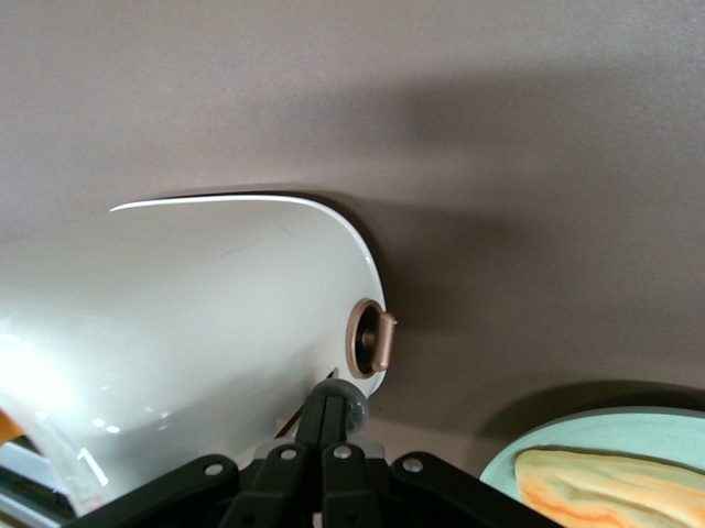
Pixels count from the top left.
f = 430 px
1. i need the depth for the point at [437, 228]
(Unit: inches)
Measured from the camera, the point at [437, 228] is 8.6 inches away.
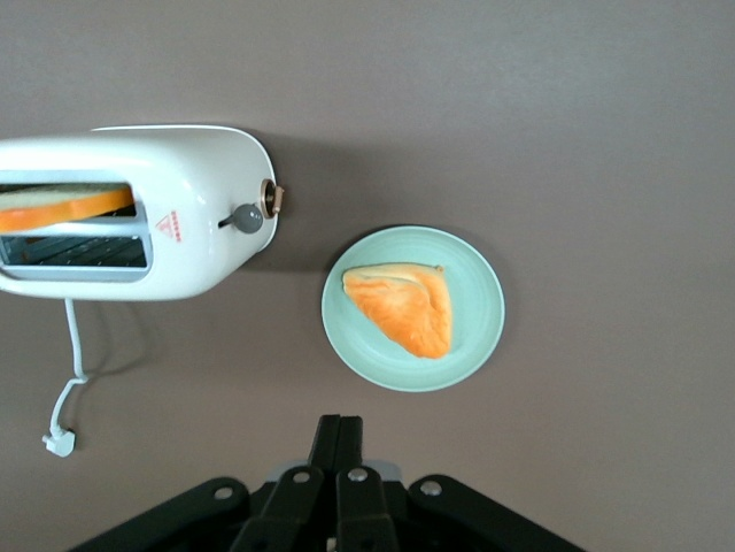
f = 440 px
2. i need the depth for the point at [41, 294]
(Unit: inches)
Measured from the camera, the point at [41, 294] is 14.5 inches away.
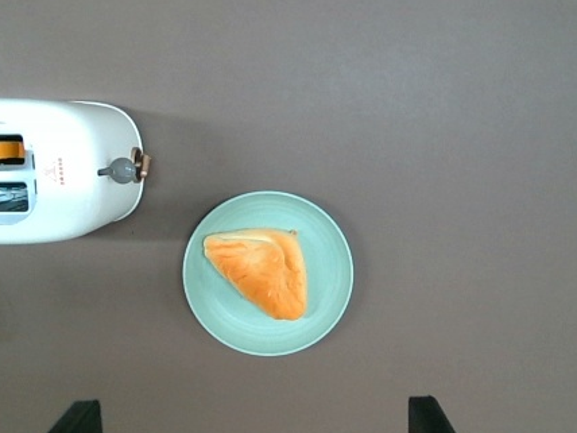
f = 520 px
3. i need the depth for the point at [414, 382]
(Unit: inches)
Measured from the camera, the point at [414, 382] is 25.6 inches away.
